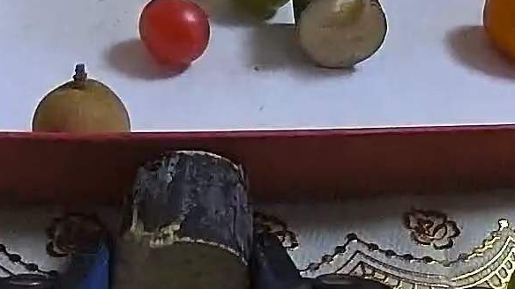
The cherry tomato at (175, 31) gets reached by a sideways scan starting at the image centre if the scan goes which way, left or right? -> left
After rotating the image 180 degrees, would the brown fruit at (78, 106) be shown higher than the cherry tomato at (175, 31)? -> yes
Which way could the cherry tomato at (175, 31) slide in the image and risk hitting the brown fruit at (78, 106), left or right? -> left
